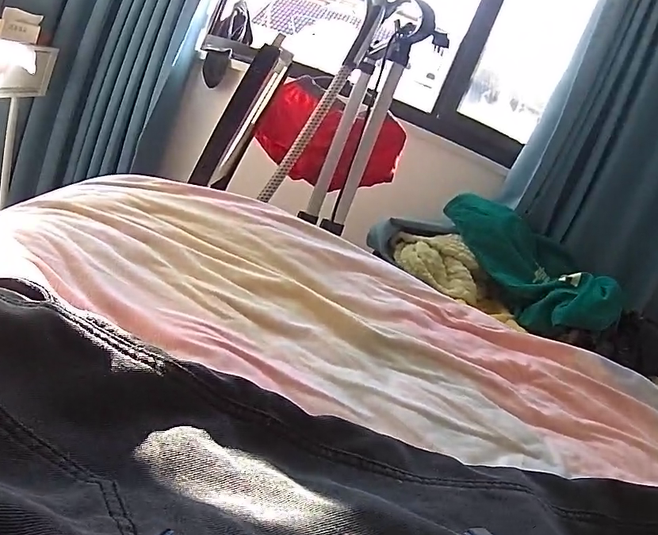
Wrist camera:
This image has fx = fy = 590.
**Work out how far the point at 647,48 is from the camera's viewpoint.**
1623 mm.

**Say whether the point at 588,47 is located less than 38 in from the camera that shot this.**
No.

